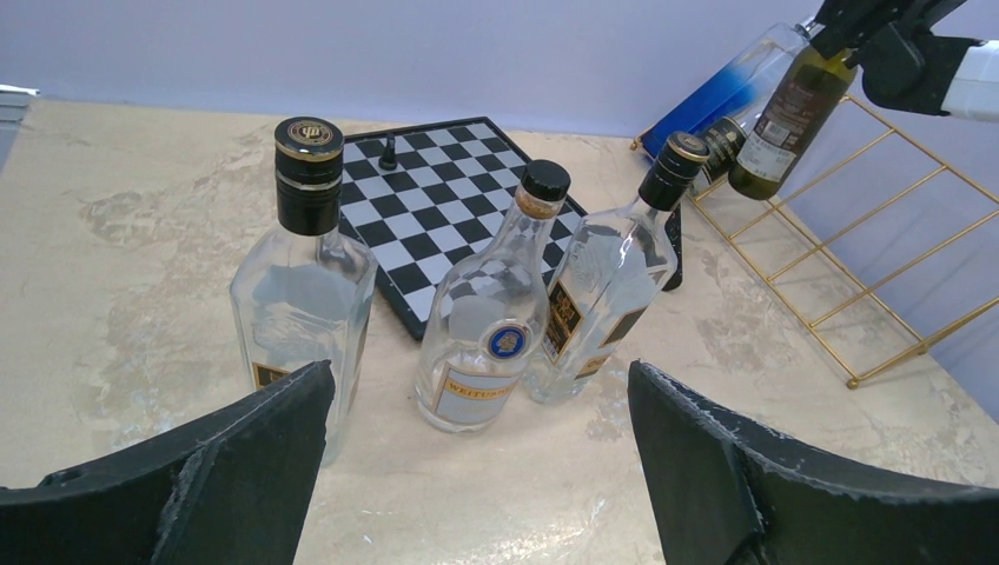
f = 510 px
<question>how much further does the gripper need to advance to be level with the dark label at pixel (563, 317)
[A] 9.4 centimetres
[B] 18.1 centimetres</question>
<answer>B</answer>
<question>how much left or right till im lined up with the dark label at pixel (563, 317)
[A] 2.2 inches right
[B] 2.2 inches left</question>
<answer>A</answer>
